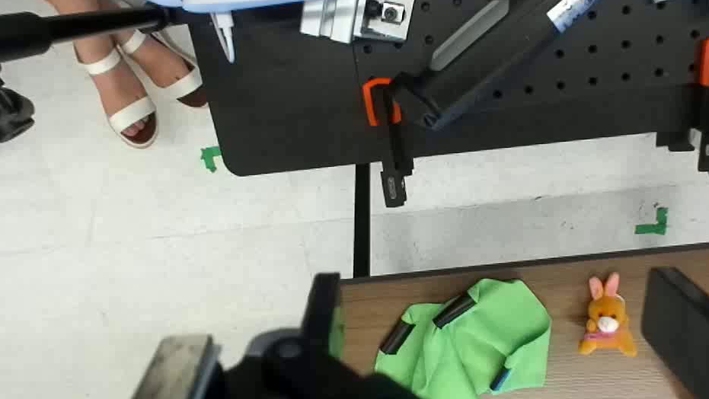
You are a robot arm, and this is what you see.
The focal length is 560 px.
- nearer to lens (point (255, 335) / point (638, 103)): point (638, 103)
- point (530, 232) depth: 1.3 meters
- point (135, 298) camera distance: 1.6 meters
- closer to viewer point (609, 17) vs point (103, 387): point (609, 17)
